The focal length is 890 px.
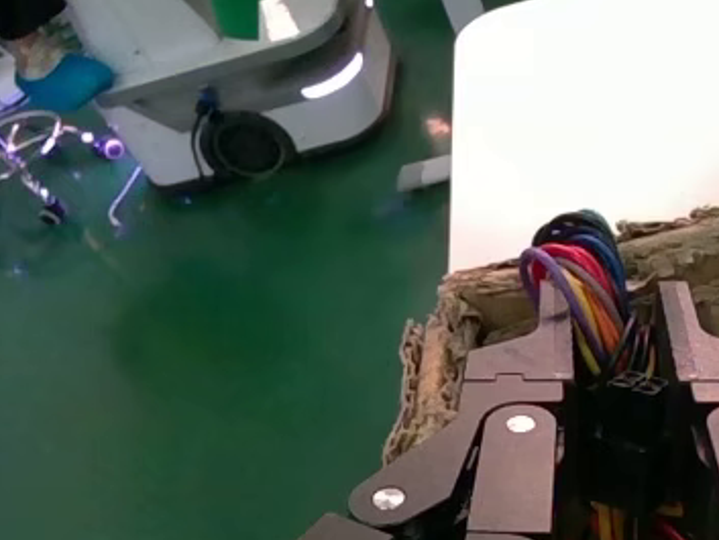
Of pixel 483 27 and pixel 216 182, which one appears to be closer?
pixel 483 27

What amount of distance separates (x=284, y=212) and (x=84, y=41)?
51.6cm

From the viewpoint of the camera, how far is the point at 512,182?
678mm

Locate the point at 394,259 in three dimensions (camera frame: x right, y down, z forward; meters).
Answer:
(0.073, -0.019, 1.737)

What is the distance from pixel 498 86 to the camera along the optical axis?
0.78m

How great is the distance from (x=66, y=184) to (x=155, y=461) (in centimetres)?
116.6

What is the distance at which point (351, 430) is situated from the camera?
148.2cm

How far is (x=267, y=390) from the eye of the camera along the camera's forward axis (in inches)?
64.86

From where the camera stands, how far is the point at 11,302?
2278 mm

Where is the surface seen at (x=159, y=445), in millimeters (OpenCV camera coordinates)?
(-342, 313, 1681)

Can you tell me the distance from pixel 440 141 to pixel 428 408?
179.6 cm

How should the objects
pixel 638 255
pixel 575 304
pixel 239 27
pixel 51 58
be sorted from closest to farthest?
1. pixel 575 304
2. pixel 638 255
3. pixel 239 27
4. pixel 51 58

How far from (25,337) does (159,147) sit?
1.679 feet

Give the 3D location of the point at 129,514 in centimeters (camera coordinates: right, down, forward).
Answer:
(-37.5, 41.3, 159.8)

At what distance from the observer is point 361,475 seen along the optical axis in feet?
4.63

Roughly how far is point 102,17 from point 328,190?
548 mm

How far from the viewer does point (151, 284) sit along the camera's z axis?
2.06 meters

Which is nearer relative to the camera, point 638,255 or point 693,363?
point 693,363

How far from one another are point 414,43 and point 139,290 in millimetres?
899

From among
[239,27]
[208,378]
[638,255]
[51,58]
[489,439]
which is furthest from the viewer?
[51,58]

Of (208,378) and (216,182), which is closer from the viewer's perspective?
(208,378)

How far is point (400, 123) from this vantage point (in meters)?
2.06

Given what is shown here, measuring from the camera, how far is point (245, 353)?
5.736 ft
